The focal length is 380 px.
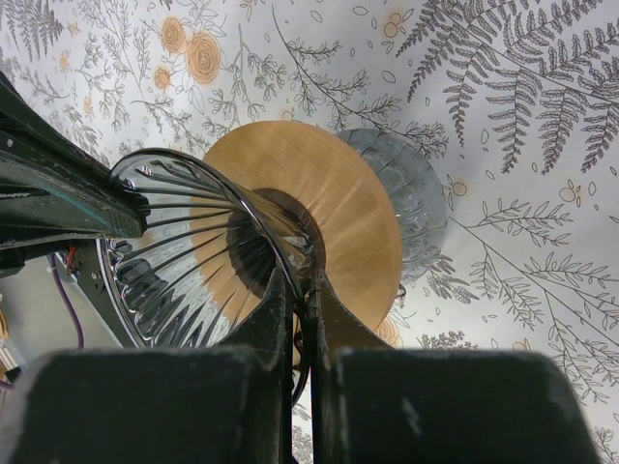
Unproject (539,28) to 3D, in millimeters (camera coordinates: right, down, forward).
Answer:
(119, -105, 192)

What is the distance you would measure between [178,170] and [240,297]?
0.077 m

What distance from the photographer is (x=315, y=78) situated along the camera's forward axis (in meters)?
0.264

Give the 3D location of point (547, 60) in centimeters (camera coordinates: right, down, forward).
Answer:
(12.4, -8.9, 19.3)

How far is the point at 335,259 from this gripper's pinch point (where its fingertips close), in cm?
2.2

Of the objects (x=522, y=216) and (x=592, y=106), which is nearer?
(x=592, y=106)

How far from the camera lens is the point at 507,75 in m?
0.205

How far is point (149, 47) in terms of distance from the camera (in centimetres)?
34.2

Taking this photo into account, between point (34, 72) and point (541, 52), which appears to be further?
point (34, 72)

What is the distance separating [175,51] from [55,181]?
24.2cm

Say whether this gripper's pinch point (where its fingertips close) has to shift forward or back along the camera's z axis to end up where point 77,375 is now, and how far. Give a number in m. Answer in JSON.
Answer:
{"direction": "back", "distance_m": 0.117}

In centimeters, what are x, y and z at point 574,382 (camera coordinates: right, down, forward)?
(16.1, 9.0, 22.6)

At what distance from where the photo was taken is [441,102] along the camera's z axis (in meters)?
0.226

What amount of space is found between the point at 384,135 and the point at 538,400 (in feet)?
0.766

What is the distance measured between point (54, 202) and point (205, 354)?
138mm

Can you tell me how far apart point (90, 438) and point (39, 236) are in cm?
14.7

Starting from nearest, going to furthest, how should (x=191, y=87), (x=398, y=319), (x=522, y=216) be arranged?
(x=522, y=216) → (x=398, y=319) → (x=191, y=87)

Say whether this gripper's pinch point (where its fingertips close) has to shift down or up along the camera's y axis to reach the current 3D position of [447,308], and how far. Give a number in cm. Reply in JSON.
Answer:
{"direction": "down", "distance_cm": 3.4}

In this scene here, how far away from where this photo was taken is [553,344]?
8.93 inches

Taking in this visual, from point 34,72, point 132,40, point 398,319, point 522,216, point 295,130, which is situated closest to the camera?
point 295,130

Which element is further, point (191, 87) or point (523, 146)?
point (191, 87)

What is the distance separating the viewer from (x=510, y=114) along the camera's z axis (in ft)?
0.684

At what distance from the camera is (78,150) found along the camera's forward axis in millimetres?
141

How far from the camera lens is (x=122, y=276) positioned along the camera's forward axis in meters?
0.172

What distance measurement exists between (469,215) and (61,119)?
47.0 cm

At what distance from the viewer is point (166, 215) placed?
0.167 metres

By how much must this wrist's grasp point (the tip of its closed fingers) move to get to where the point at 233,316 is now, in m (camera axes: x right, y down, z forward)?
(-0.035, 0.024, 0.041)
